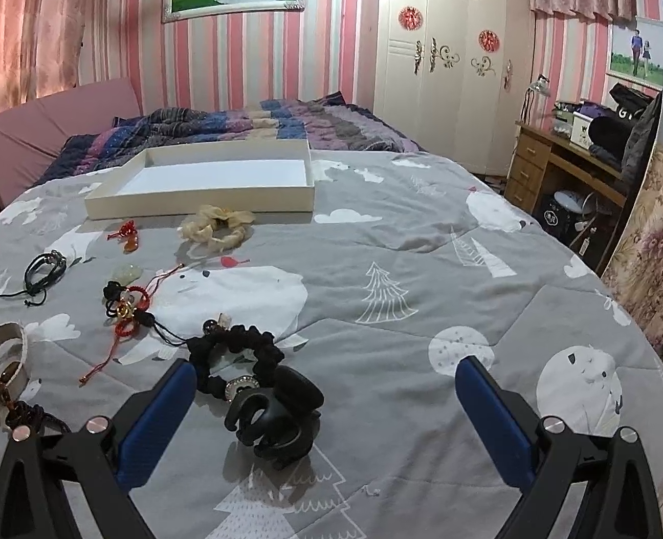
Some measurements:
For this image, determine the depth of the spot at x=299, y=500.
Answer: 0.4 ft
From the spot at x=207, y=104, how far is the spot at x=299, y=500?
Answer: 10.5 ft
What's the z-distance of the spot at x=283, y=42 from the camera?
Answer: 7.6 ft
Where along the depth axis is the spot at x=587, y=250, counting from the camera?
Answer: 5.2 ft
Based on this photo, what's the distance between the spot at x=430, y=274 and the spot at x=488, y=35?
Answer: 9.6 ft
